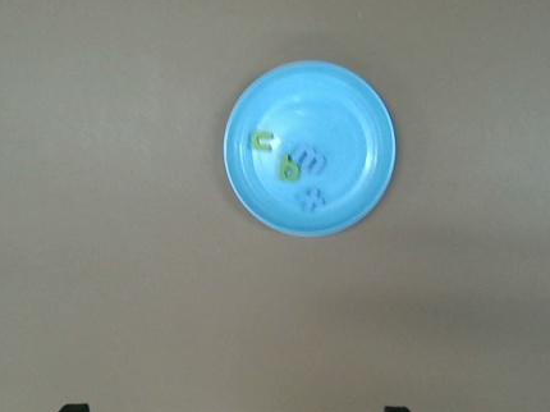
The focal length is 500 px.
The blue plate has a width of 20 centimetres.
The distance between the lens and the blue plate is 59 centimetres.
